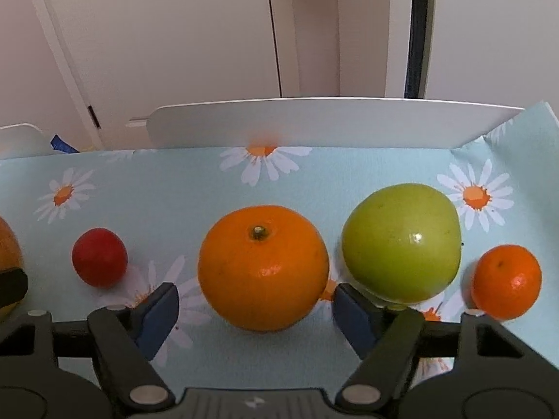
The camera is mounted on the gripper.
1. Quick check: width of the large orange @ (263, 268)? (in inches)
2.2 inches
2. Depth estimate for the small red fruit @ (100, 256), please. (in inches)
7.1 inches
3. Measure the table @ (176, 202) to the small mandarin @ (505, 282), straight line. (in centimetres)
19.4 centimetres
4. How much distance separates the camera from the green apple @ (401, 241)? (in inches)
5.4 inches
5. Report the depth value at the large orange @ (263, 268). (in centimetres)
14.2 centimetres
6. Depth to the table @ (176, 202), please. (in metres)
0.230 metres
